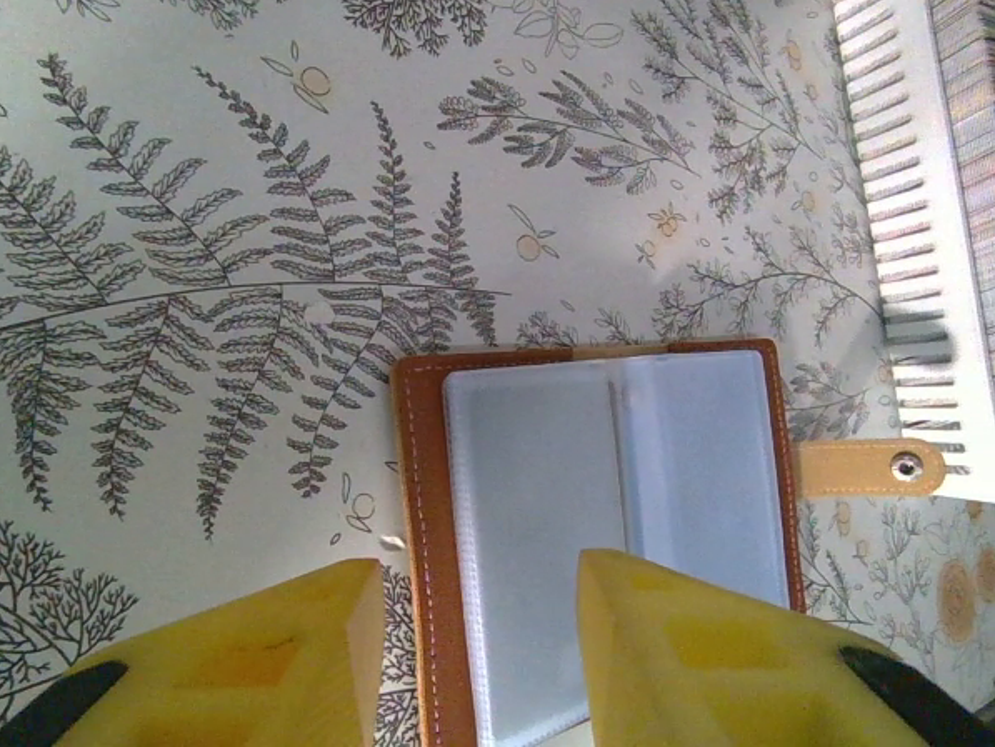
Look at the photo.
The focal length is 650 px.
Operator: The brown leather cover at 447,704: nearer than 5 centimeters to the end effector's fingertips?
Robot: No
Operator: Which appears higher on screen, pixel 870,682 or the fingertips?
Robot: The fingertips
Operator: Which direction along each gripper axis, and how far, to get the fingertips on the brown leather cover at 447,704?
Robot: Left: 0.7 centimeters / down: 7.2 centimeters / forward: 3.2 centimeters
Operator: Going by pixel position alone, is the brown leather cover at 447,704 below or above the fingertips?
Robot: Below
